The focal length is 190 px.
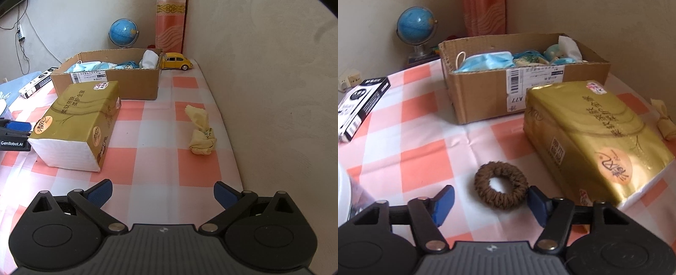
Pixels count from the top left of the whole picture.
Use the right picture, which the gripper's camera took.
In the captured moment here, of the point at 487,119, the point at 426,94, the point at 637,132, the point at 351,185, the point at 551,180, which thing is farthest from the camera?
the point at 426,94

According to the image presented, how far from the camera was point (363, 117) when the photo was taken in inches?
9.23

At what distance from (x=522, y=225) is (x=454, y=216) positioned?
0.190 ft

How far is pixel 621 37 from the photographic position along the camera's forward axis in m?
0.301

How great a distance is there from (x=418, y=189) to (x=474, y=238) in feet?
0.239

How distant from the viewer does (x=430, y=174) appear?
0.579ft

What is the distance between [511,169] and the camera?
17.0 cm

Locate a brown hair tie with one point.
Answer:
(500, 186)

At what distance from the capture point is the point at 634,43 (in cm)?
27.8

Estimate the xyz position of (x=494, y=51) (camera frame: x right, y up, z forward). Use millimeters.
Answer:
(-19, 147, 301)

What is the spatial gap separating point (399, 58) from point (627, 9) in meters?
1.161

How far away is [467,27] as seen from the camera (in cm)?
77.7

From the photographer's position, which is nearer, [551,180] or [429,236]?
[429,236]

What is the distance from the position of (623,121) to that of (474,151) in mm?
152

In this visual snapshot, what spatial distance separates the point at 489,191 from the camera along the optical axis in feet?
0.504

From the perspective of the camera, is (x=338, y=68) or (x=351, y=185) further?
(x=338, y=68)

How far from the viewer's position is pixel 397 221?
3.16 inches

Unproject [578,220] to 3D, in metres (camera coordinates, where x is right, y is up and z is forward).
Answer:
(0.040, -0.045, 0.092)
